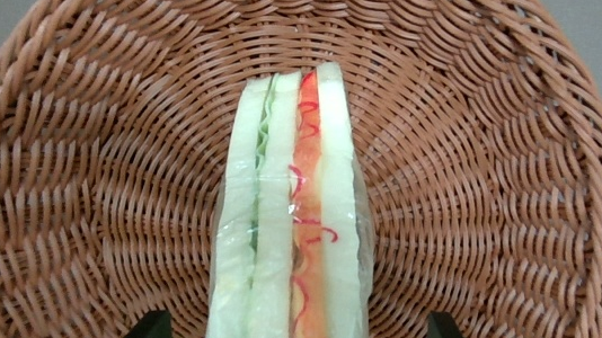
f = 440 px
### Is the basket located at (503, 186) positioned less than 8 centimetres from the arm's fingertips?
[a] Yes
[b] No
b

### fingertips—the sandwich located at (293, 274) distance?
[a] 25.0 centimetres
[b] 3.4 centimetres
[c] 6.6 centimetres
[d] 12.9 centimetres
b

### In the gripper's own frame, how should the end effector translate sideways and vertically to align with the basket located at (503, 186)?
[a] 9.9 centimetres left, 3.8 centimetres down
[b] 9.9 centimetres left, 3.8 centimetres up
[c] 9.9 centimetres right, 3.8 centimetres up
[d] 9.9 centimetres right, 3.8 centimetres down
c

